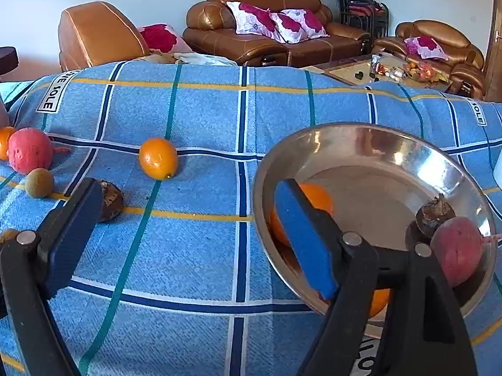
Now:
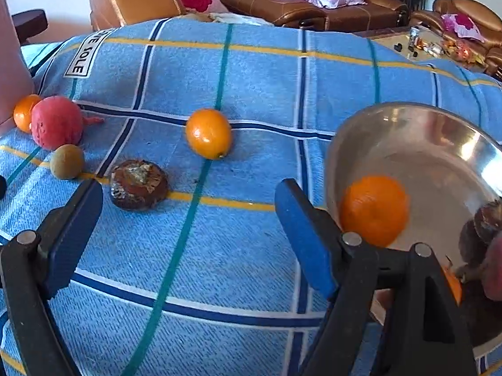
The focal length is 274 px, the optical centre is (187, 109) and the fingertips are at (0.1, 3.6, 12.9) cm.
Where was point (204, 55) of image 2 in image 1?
[156, 93]
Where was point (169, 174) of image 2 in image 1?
[125, 193]
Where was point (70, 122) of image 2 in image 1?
[42, 150]
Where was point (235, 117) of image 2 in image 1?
[182, 145]
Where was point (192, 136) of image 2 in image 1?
[143, 161]
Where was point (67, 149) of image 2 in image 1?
[40, 173]
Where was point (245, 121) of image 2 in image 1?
[191, 148]
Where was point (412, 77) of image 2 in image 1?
[347, 100]
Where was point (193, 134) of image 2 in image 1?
[144, 160]
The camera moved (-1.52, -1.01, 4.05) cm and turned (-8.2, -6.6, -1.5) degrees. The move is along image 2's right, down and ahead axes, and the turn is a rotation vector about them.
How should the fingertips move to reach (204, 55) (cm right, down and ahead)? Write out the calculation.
In image 1: (156, 93)
Lens distortion: small
Corrected for the turn = (156, 93) rotated by (8.2, 6.6, 1.5) degrees = (188, 53)
Shift in x = 188 - 204 = -16 px
Pixels from centre = 188 - 187 = 1 px
Depth = (focal length * move right - pixels from centre * move ahead) / shift = (274 * (-1.52) - 1 * 4.05) / (-16) = (-416.48 - 4.05) / (-16) = -420.53 / (-16) = 26.3 cm
Right of the camera = (x - centre x) * depth / focal length = (204 - 187) * 26.3 / 274 = 1.6 cm
Down from the camera = (y - centre y) * depth / focal length = (55 - 109) * 26.3 / 274 = -5.2 cm
From the fingertips = (right, down, depth) - fingertips = (1.6, -5.2, 26.3) - (0.1, 3.6, 12.9) = (1.5, -8.8, 13.4) cm
Between the fingers? no
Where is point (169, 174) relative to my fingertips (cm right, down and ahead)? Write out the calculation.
In image 1: (125, 193)
Lens distortion: too large to triangulate
Depth by eye ~ 20.3 cm
Right of the camera ~ -1.3 cm
Down from the camera ~ 5.0 cm
From the fingertips = (right, down, depth) - fingertips = (-1.3, 5.0, 20.3) - (0.1, 3.6, 12.9) = (-1.4, 1.4, 7.4) cm
Between the fingers? no
